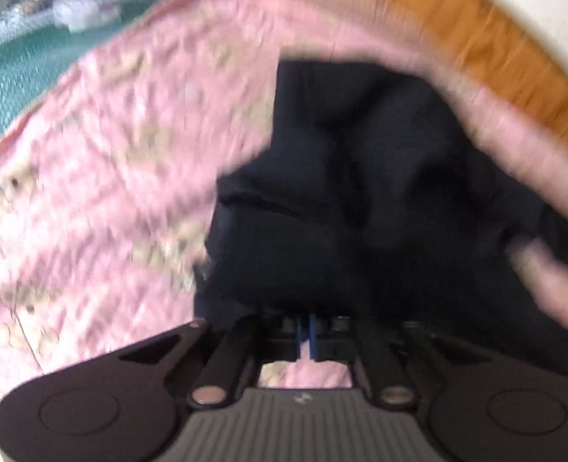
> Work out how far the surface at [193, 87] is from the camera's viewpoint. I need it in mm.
Approximately 327 mm
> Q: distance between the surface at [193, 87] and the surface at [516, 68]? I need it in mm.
Approximately 623 mm
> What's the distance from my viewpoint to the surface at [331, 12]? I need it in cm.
Approximately 42.0 cm
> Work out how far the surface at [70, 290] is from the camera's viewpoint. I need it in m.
Approximately 0.188 m
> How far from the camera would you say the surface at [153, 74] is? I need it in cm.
Approximately 31.6 cm
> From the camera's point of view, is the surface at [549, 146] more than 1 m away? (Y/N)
N
